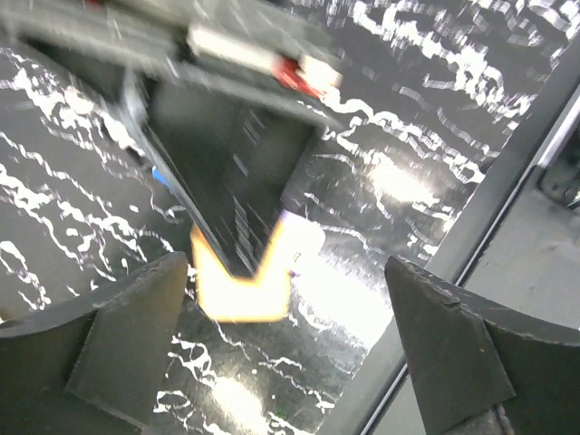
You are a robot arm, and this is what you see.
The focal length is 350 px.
the spot at (206, 414) camera depth:
0.337 m
measured depth of the spot at (230, 302):
0.169 m
nearest to cam (the spot at (555, 100)|the spot at (202, 411)):
the spot at (202, 411)
less depth (the spot at (465, 109) vs the spot at (363, 334)):
the spot at (363, 334)
camera range to the spot at (304, 224):
0.353 m
point-to-point distance the spot at (465, 109)–the spot at (304, 224):
0.253 m
measured distance the spot at (206, 414) to the spot at (230, 302):
0.230 m
range the spot at (202, 411) to the spot at (555, 100):
0.542 m
